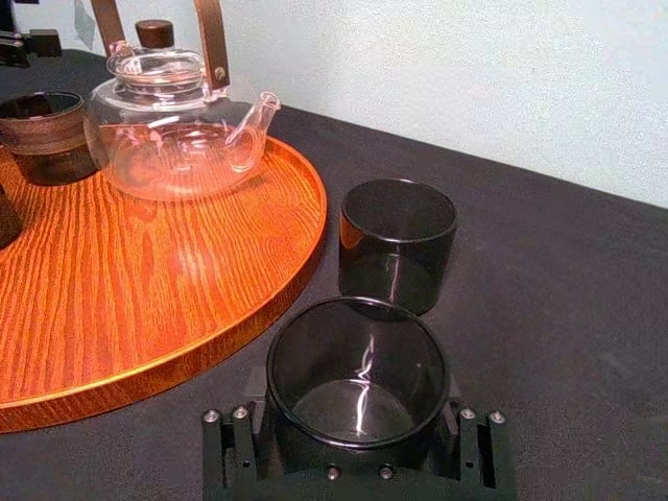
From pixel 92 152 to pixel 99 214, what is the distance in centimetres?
5.0

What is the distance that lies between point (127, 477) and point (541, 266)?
27.0 centimetres

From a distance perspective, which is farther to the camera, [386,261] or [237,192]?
[237,192]

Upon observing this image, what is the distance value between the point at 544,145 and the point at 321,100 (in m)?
0.259

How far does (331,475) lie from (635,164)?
375 mm

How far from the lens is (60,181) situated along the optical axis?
349 millimetres

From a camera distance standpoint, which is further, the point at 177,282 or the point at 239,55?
the point at 239,55

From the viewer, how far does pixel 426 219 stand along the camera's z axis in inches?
10.18

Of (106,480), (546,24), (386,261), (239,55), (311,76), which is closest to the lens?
(106,480)

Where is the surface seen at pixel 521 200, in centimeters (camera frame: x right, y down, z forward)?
(16.0, -4.8, 35.3)

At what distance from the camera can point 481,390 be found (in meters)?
0.206

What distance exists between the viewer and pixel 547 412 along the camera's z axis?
0.646 ft

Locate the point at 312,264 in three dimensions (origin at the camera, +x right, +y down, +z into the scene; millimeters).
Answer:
(-16, 5, 271)

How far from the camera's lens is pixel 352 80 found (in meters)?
0.464

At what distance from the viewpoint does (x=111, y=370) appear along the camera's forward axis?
0.209 m

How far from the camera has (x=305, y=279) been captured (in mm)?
262

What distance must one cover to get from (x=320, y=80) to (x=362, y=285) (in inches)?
13.36

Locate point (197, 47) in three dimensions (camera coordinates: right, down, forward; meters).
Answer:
(-0.197, -0.297, 0.578)

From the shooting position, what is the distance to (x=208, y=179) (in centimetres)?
31.5

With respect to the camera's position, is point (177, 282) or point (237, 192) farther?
point (237, 192)

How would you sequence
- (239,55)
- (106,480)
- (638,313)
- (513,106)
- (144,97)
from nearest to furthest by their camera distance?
1. (106,480)
2. (638,313)
3. (144,97)
4. (513,106)
5. (239,55)

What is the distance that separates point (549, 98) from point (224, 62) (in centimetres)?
27.7

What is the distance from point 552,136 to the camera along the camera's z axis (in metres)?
0.376
